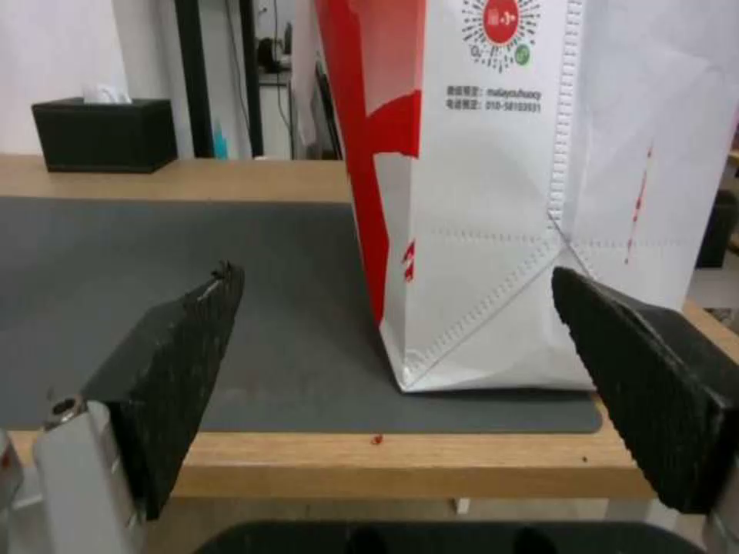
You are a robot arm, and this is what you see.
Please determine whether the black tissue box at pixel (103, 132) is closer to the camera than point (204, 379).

No.

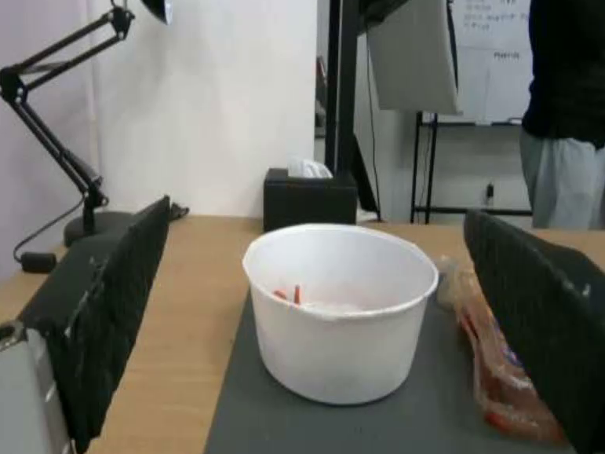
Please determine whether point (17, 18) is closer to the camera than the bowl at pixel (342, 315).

No.

